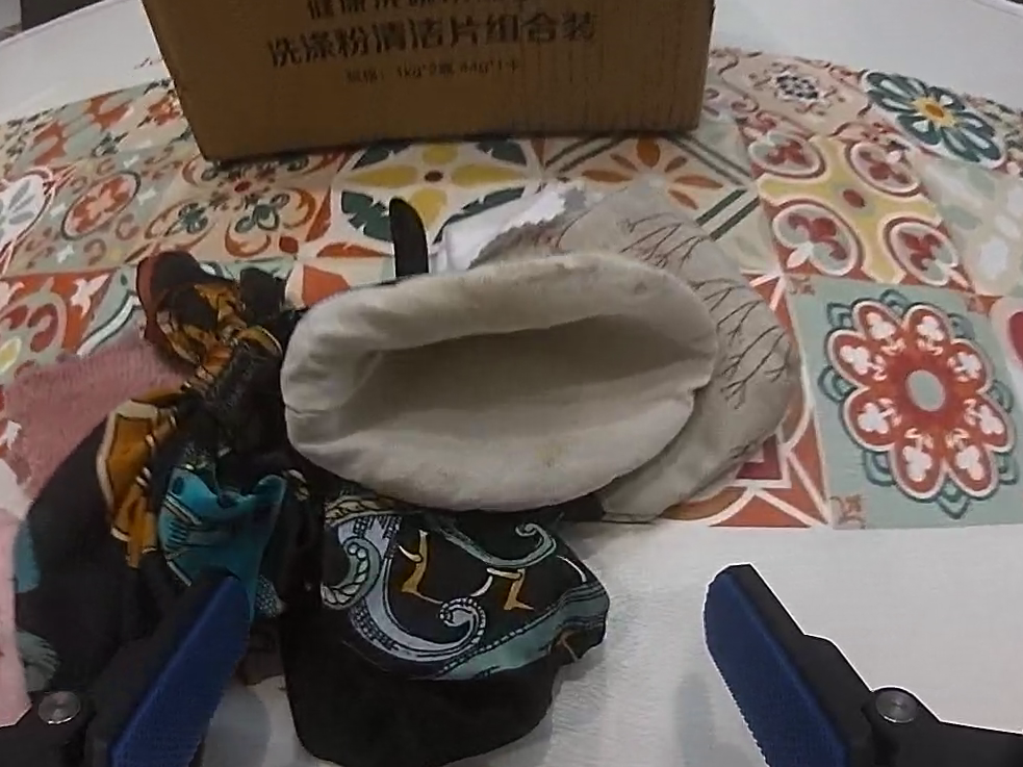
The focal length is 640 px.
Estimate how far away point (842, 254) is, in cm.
21.4
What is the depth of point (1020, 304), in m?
0.193
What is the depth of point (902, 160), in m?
0.247
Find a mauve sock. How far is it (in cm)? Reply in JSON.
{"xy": [52, 403], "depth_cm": 17.0}
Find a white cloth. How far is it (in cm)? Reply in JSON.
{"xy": [520, 384], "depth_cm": 14.3}
